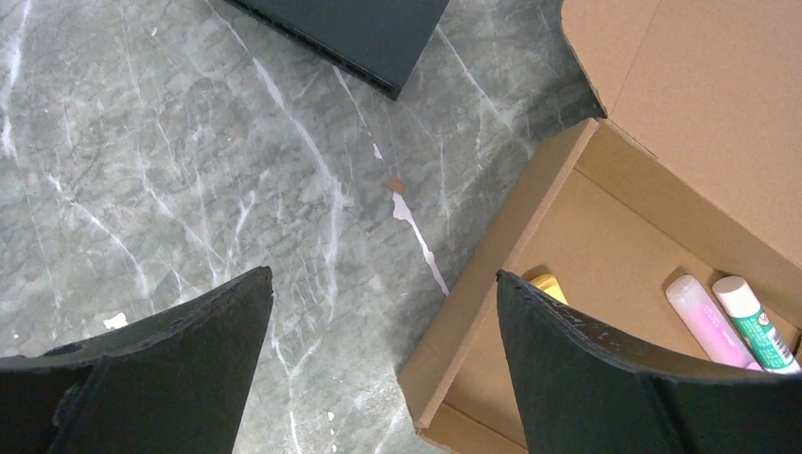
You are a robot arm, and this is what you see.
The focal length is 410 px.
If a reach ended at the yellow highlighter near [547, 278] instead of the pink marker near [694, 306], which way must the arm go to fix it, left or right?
right
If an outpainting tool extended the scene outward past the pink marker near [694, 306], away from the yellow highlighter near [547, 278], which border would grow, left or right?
right
